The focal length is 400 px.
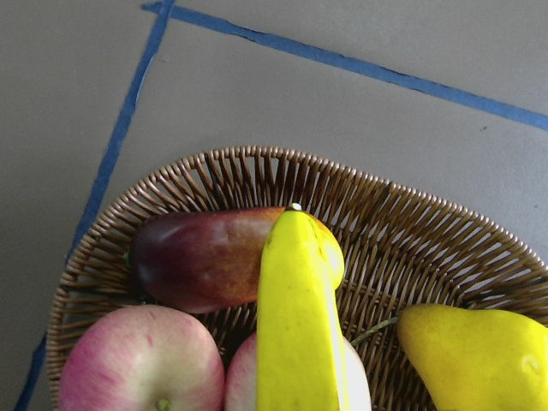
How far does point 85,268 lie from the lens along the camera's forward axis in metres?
0.236

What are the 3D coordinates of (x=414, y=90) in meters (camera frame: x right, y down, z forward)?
(0.099, -0.081, 0.281)

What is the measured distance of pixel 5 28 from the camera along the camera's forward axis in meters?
0.286

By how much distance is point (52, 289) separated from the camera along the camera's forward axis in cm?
26.9

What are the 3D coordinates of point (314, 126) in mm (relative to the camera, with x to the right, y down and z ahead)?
(28, -55, 279)

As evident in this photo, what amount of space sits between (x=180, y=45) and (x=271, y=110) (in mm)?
82

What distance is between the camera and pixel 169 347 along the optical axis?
0.190m

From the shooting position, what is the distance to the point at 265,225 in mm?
213

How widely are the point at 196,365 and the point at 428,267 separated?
15.8 centimetres

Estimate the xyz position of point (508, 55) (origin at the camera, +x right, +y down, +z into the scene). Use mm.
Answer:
(167, -107, 284)

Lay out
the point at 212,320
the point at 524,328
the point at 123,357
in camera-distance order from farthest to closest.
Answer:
the point at 212,320
the point at 524,328
the point at 123,357

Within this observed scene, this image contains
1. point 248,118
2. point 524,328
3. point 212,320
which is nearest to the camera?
point 524,328

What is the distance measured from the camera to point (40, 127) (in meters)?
0.280

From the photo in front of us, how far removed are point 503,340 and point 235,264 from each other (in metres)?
0.143

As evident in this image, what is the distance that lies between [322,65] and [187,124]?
0.343 feet

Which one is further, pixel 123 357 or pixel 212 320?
pixel 212 320

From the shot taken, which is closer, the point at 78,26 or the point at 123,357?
the point at 123,357

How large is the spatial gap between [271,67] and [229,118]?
0.157 ft

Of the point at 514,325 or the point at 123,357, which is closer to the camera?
the point at 123,357

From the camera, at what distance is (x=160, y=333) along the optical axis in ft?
0.621

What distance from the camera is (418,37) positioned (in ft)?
0.934

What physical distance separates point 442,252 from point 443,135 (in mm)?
83

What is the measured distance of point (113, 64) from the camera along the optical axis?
28.4 cm
